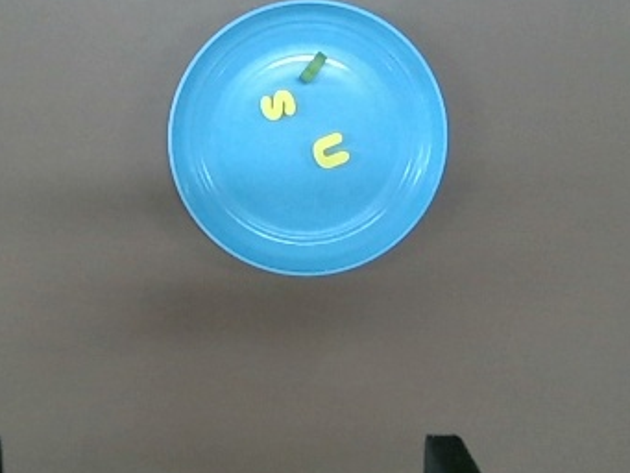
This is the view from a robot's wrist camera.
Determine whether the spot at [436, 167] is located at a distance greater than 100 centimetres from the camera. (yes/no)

No.

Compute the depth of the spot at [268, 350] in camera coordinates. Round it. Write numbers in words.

Fifty-seven centimetres.

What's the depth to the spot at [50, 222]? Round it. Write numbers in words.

Fifty-three centimetres.

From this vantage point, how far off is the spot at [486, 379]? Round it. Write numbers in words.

Fifty-nine centimetres.

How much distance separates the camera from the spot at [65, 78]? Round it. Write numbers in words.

Fifty centimetres.

